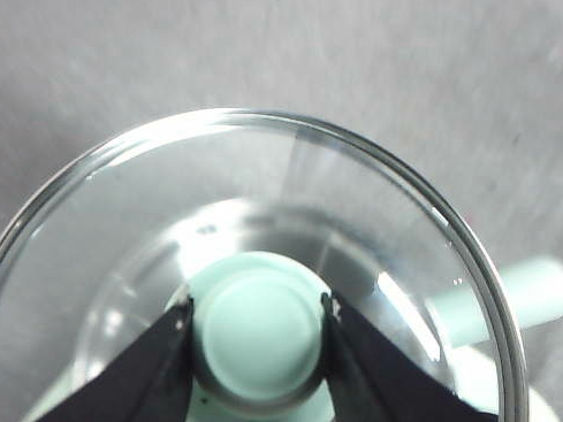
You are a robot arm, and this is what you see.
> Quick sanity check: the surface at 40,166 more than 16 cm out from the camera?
yes
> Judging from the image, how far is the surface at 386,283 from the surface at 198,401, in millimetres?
Best guess: 89 mm.
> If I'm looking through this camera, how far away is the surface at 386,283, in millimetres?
Looks like 181 mm.
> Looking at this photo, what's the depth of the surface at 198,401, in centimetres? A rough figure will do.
Approximately 11 cm.
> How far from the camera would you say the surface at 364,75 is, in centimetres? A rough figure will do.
Maybe 45 cm.
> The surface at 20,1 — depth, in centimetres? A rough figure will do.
The surface at 20,1 sits about 44 cm away.
